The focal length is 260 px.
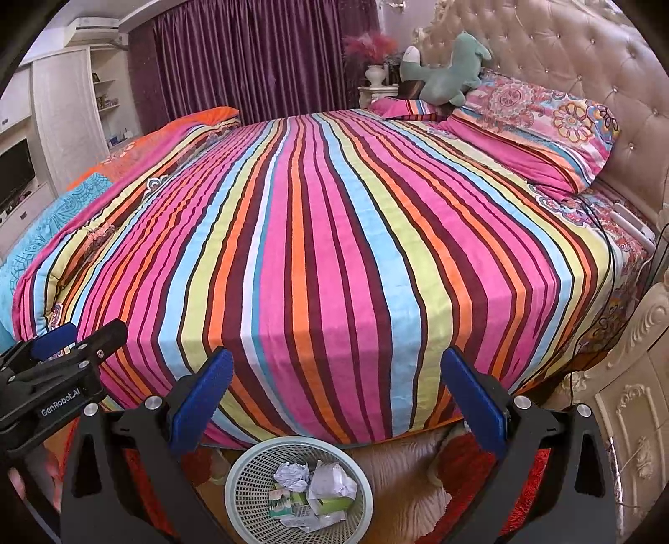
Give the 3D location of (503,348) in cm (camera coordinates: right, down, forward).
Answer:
(21.8, 9.7, 28.0)

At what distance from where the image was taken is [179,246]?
0.360 meters

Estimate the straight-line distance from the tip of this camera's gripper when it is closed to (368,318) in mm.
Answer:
123

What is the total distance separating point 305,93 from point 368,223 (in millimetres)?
2792

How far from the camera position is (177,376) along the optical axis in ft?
0.842

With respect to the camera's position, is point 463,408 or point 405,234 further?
point 405,234

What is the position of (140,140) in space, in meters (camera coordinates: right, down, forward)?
(-0.870, -0.589, 0.750)

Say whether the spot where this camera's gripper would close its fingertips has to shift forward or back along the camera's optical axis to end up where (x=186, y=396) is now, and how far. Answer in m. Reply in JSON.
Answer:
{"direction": "back", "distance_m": 0.060}

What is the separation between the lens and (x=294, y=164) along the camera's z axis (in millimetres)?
580

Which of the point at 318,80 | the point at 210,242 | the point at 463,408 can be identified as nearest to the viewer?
the point at 463,408

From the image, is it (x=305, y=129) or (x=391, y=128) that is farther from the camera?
(x=305, y=129)

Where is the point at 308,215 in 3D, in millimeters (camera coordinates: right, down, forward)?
(-46, -90, 380)

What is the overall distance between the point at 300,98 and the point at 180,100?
1.453 meters

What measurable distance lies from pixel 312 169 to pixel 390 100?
3.352 ft

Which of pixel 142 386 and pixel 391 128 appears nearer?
pixel 142 386

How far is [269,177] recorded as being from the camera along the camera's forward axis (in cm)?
53.1

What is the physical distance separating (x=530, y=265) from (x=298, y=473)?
1.794 ft

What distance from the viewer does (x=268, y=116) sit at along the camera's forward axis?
243.0cm

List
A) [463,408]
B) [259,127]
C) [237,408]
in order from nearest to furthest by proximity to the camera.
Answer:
1. [463,408]
2. [237,408]
3. [259,127]

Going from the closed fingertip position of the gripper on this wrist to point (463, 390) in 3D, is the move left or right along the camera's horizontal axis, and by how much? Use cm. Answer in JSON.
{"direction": "right", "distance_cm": 4.8}

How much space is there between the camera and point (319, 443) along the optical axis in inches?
14.38

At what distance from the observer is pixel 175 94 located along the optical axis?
1974 mm

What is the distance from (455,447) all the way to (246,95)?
3222 millimetres

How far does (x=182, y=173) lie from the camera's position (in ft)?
2.301

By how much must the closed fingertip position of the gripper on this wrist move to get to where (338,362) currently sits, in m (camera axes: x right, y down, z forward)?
(-0.002, 0.053, 0.125)

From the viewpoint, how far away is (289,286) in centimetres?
27.7

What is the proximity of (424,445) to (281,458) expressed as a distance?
352 millimetres
